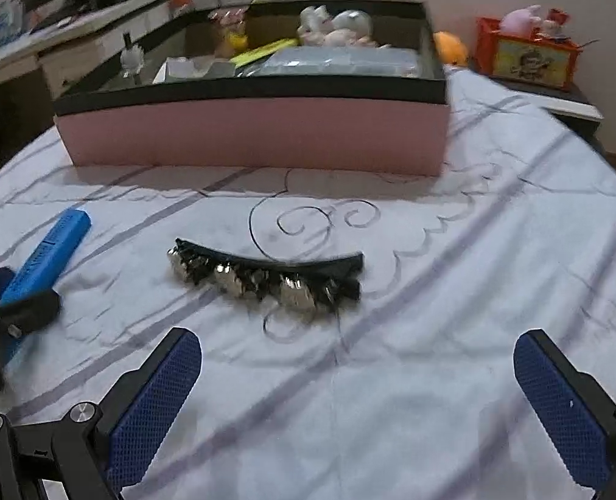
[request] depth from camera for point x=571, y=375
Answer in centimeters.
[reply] about 7.4 centimeters
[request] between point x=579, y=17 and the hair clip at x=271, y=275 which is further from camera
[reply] point x=579, y=17
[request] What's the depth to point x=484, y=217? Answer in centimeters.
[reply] about 17.4 centimeters
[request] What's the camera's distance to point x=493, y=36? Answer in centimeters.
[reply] about 87.6 centimeters
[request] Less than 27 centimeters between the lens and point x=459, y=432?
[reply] yes
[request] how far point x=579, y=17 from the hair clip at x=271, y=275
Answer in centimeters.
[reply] about 144.7 centimeters
